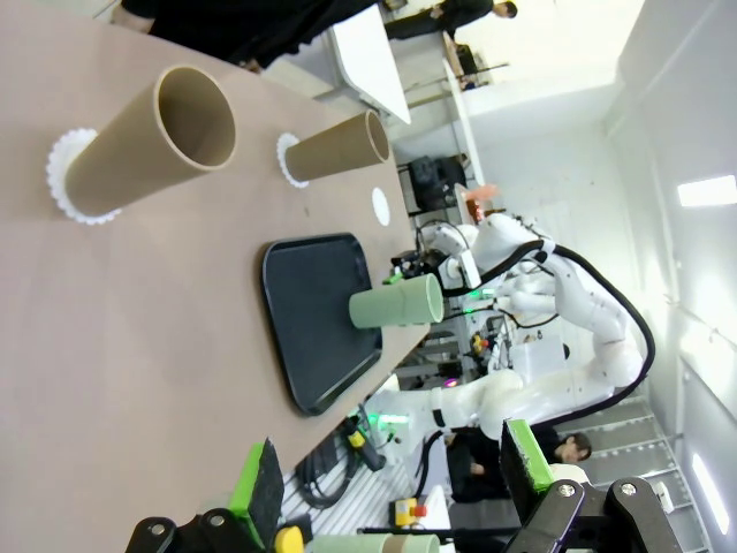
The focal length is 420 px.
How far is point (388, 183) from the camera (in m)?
1.121
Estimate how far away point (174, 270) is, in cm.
42.1
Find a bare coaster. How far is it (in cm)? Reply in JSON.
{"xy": [380, 206], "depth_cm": 102.4}
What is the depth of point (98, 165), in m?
0.273
